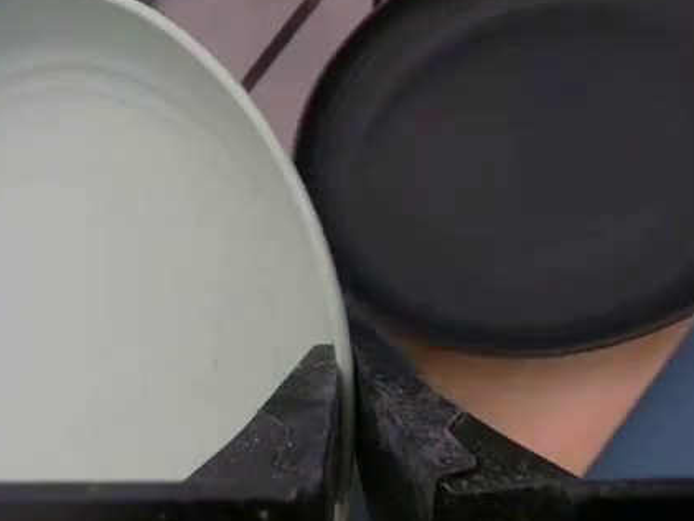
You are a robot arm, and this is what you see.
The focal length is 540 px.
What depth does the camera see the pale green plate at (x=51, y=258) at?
14.8 cm from the camera.
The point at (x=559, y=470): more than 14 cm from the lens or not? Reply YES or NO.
NO.
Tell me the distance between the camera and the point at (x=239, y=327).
About 12.7 cm.
